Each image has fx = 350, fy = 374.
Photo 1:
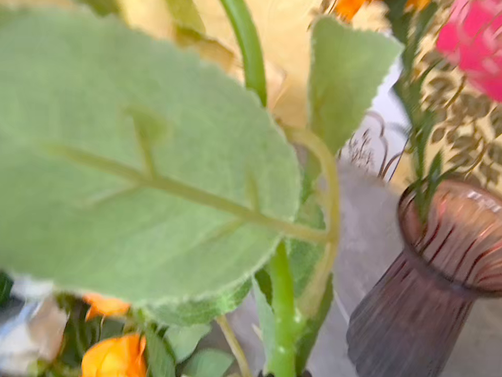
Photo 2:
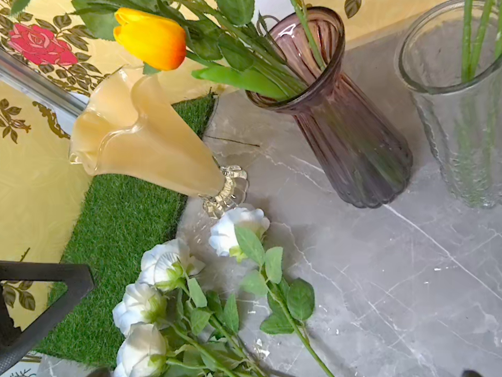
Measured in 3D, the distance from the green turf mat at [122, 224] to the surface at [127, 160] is 33.2 cm.
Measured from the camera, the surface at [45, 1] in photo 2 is 64.6 cm away.
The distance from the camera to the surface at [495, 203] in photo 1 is 25.0 cm.
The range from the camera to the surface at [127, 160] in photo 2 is 42.6 cm.
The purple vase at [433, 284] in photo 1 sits 23.0 cm from the camera.
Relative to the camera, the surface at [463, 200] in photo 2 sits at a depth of 36.0 cm.
